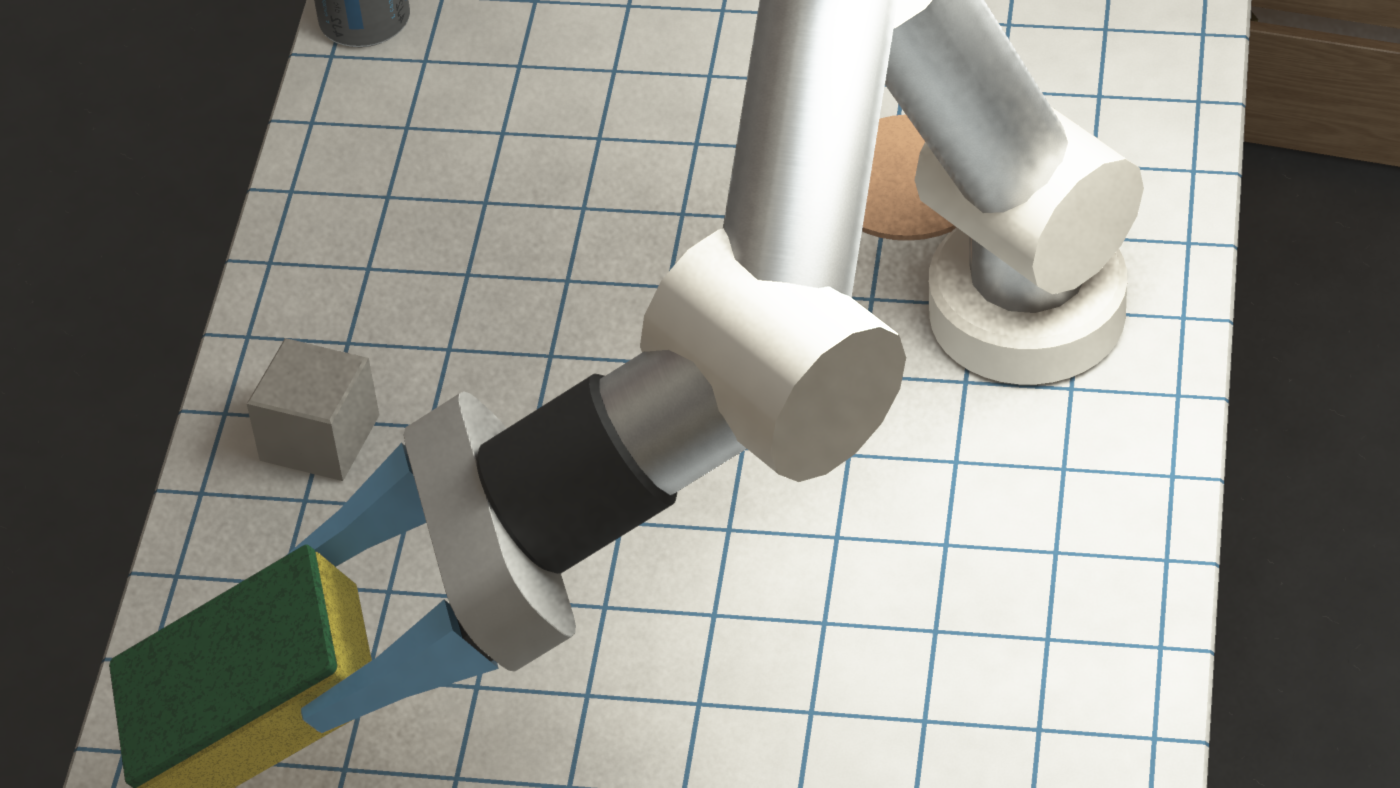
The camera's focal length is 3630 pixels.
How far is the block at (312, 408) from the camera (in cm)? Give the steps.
Physical size ≈ 6.3 cm
Endpoints: (298, 469), (328, 348)
Apparent size = sqrt((328 - 298)^2 + (469 - 348)^2) = 125 px
Distance from the camera = focal length * physical size / apparent size = 3630 * 6.3 / 125 = 183.0 cm
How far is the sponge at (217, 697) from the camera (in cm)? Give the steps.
Physical size ≈ 12.3 cm
Endpoints: (121, 754), (361, 613)
Apparent size = sqrt((361 - 121)^2 + (754 - 613)^2) = 278 px
Distance from the camera = focal length * physical size / apparent size = 3630 * 12.3 / 278 = 160.6 cm
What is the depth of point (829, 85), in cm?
155.3
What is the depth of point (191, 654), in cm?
162.7
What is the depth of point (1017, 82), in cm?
172.3
